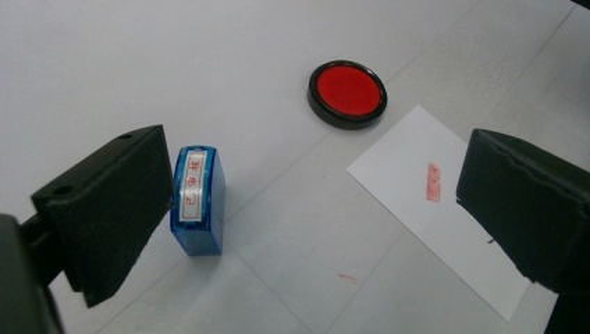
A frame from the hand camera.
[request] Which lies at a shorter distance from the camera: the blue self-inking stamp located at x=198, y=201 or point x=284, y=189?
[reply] the blue self-inking stamp located at x=198, y=201
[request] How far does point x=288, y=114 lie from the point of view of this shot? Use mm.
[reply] about 249 mm
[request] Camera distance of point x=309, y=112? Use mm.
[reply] about 254 mm
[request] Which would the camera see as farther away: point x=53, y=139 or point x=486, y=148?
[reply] point x=53, y=139
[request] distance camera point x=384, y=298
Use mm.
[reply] about 190 mm
